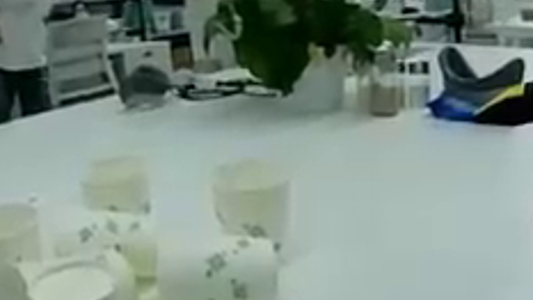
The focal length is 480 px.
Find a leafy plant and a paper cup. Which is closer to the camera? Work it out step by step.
Leafy plant: at (282, 14), depth ≈ 83.0 cm
Paper cup: at (223, 275), depth ≈ 32.6 cm
Compare the depths: 32.6 < 83.0
Closer to the camera: paper cup
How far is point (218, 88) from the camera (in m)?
1.286
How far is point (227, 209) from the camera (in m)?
0.389
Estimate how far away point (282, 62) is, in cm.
89.7
